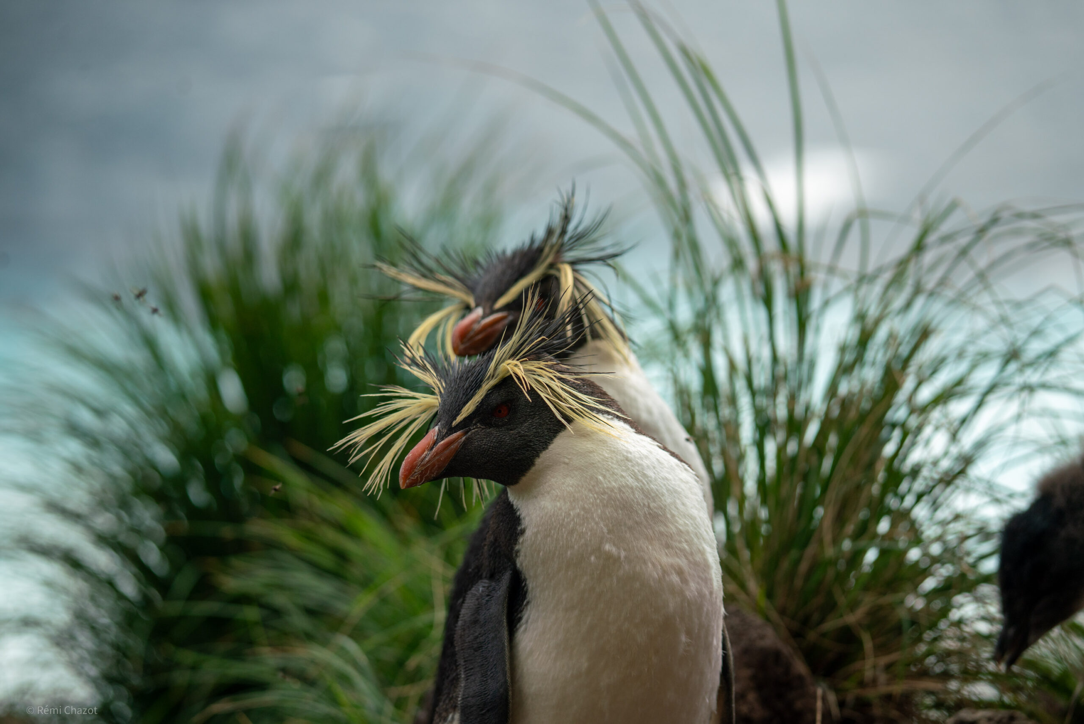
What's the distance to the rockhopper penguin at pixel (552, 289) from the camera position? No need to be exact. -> Relative to the camera, the rockhopper penguin at pixel (552, 289) sits at a depth of 21in.
